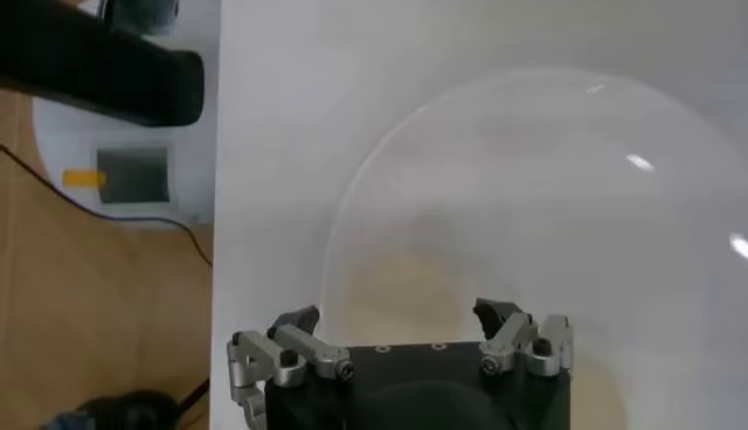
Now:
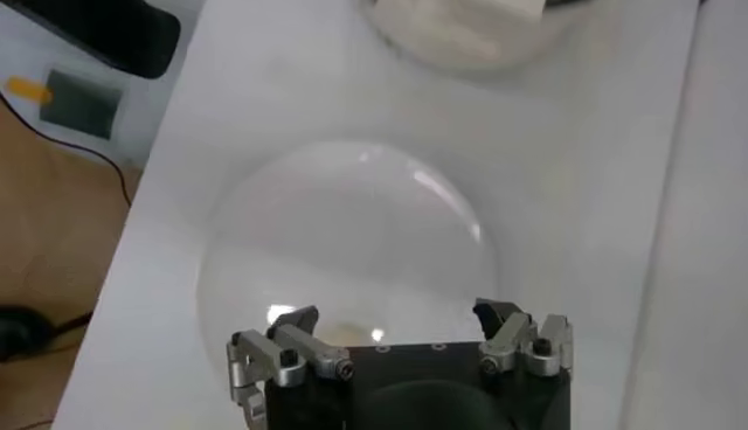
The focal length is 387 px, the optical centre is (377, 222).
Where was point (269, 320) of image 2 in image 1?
hidden
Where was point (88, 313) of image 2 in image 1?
[205, 381]
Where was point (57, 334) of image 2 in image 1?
[183, 412]
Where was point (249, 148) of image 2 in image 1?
[340, 144]
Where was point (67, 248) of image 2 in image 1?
[165, 322]
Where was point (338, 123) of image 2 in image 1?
[447, 69]
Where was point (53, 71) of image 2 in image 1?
[99, 151]
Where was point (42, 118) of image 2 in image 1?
[103, 201]
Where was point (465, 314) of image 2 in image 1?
[734, 285]
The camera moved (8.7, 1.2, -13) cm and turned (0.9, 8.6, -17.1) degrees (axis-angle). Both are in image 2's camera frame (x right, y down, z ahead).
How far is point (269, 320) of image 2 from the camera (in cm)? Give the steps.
Same point in image 1: hidden, so can't triangulate
Depth ~ 41.2 cm
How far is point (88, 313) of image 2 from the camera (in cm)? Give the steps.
Same point in image 1: (205, 381)
Lens distortion: small
Corrected for the turn = (205, 381) rotated by (-0.9, -8.6, 17.1) degrees = (83, 331)
Parallax in y = 331 - 313 = 18 px
Pixels from centre = 331 - 222 = 109 px
Depth = (focal length * move down - pixels from centre * move ahead) / parallax = (387 * 1.2 - 109 * (-13)) / 18 = (464.4 - (-1417)) / 18 = 1881.4 / 18 = 104.5 cm
